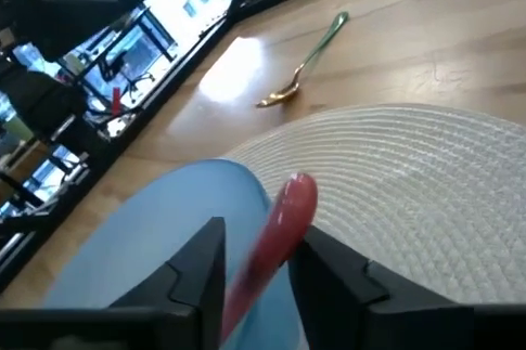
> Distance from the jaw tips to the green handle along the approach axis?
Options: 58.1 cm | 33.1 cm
33.1 cm
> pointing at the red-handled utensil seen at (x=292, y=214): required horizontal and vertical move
0.5 cm to the right, 1.7 cm up
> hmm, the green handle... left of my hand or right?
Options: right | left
right
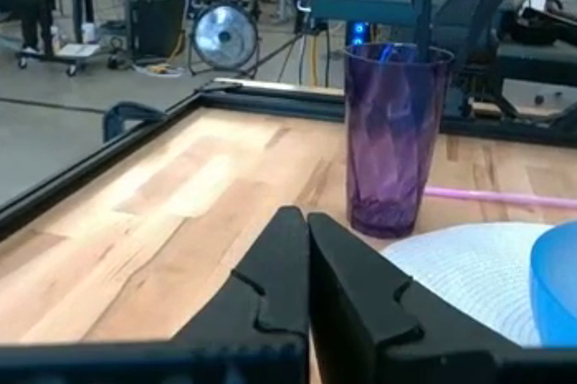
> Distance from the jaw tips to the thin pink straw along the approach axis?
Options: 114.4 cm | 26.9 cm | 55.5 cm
26.9 cm
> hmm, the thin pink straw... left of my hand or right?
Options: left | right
right
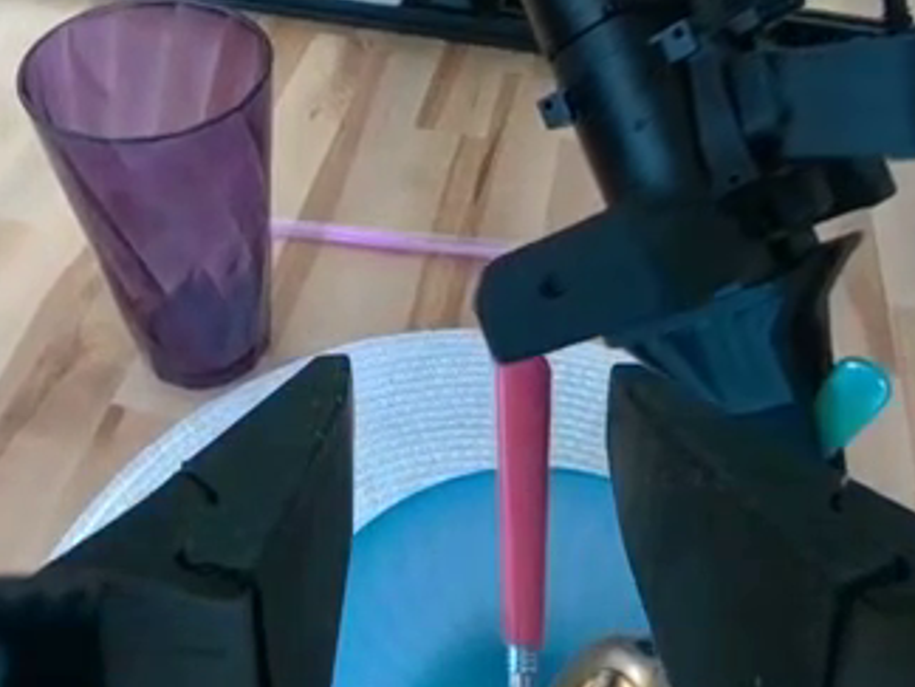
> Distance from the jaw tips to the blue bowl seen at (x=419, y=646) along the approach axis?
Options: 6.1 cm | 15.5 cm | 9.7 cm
15.5 cm
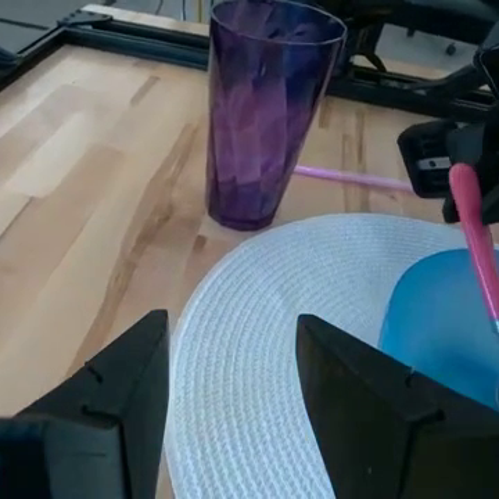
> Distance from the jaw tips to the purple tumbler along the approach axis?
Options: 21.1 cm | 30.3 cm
21.1 cm
